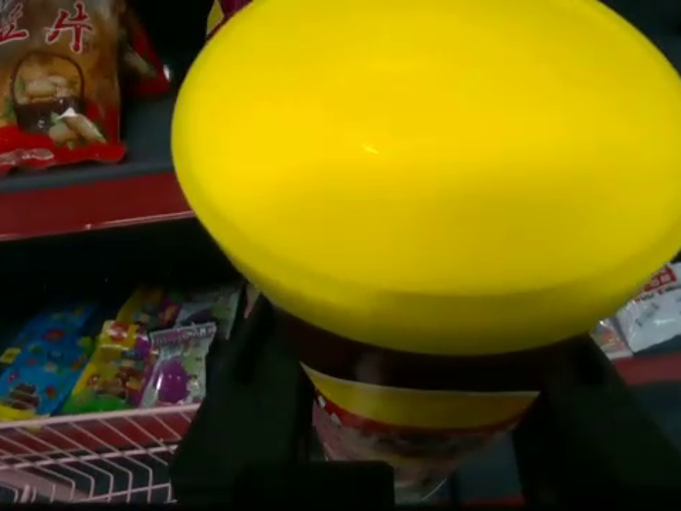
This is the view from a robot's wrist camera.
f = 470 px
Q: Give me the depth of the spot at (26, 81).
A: 43.3 centimeters
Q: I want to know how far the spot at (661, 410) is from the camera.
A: 99.7 centimeters
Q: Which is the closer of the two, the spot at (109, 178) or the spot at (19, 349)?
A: the spot at (109, 178)
